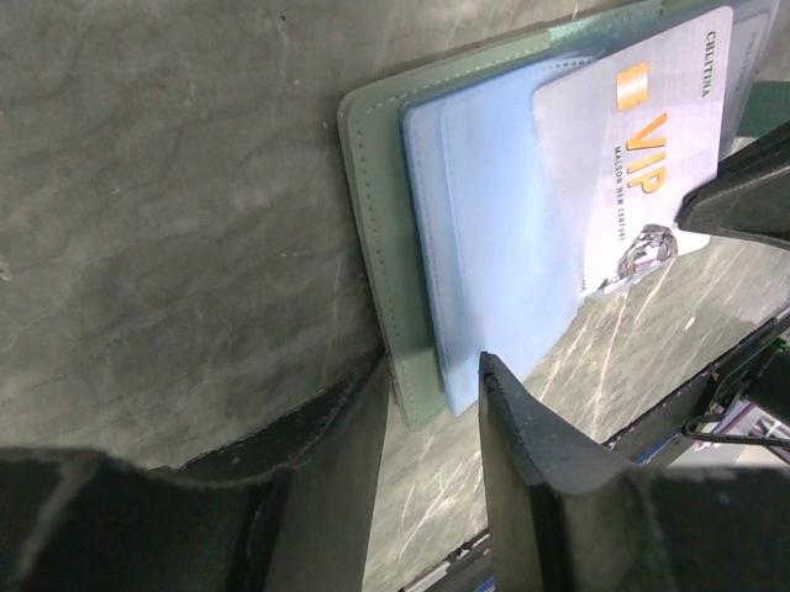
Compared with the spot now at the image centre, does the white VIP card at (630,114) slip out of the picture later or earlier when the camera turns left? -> earlier
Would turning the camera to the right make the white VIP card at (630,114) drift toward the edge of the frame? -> no
